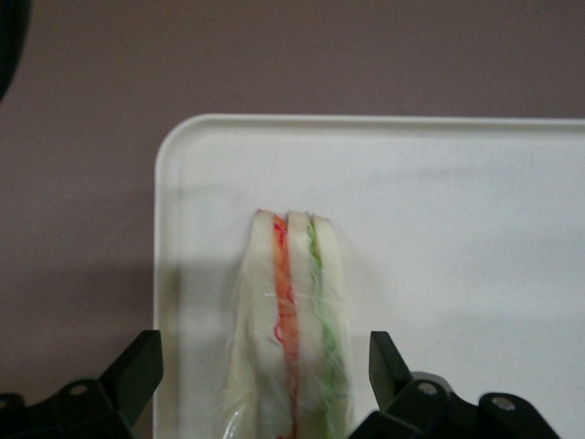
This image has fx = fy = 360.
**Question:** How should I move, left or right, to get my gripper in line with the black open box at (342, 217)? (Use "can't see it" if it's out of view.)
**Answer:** can't see it

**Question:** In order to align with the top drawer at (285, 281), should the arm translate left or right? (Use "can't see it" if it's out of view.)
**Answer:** can't see it

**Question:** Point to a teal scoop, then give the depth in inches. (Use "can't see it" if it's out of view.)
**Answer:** can't see it

